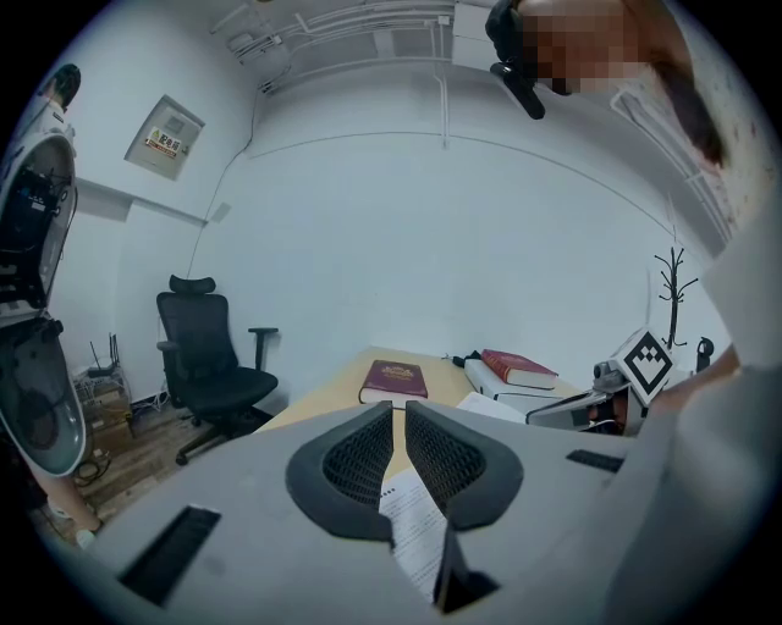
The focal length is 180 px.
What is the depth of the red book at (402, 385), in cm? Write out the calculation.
True size: about 15.6 cm
Endpoints: (364, 379), (427, 390)
Size in pixels = sqrt((427 - 364)^2 + (390 - 379)^2) = 64 px
Depth = focal length * true size / size in pixels = 180 * 15.6 / 64 = 43.9 cm
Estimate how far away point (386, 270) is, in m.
0.956
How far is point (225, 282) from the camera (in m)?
1.103
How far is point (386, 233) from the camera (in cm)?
95.0
